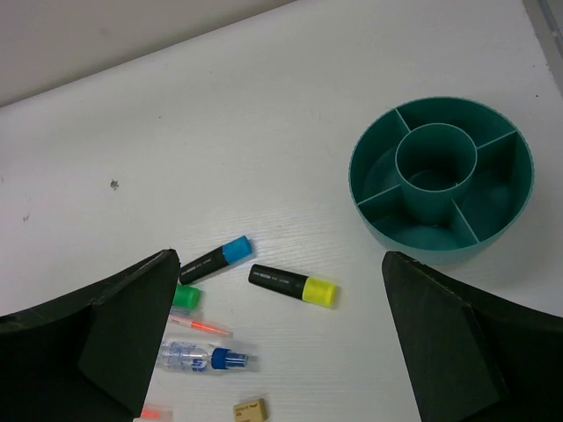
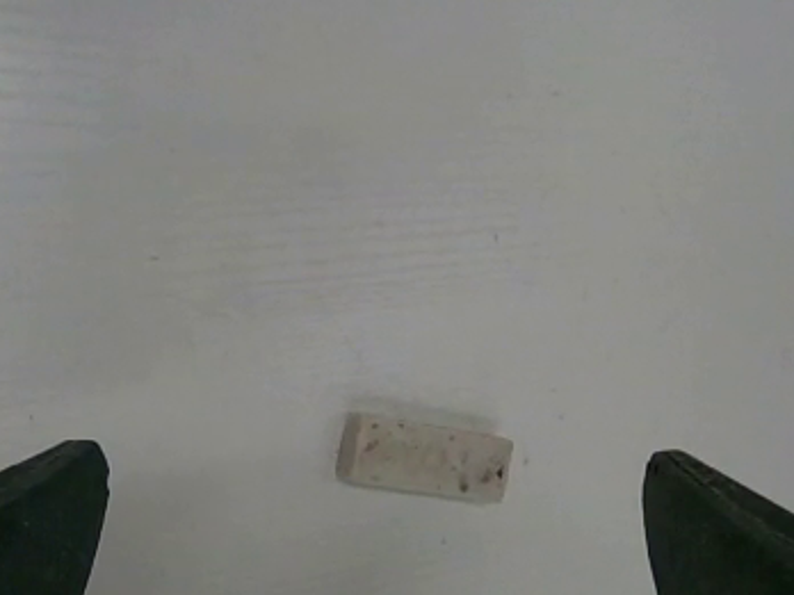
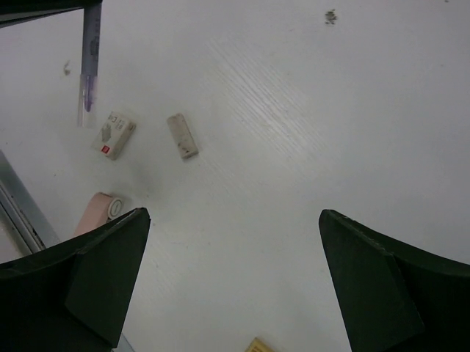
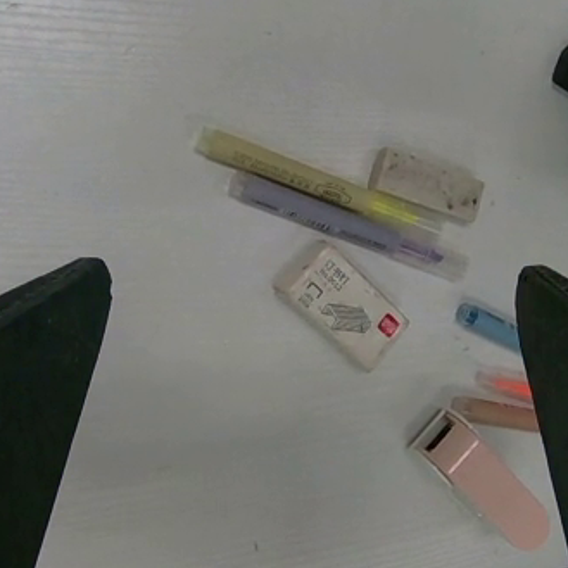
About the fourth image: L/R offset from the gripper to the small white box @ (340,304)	0.8 cm to the right
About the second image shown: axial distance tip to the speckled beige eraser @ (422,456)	6.5 cm
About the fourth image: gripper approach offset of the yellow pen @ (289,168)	11.1 cm
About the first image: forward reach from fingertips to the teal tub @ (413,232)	12.8 cm
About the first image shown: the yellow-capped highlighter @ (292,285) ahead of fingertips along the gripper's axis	11.0 cm
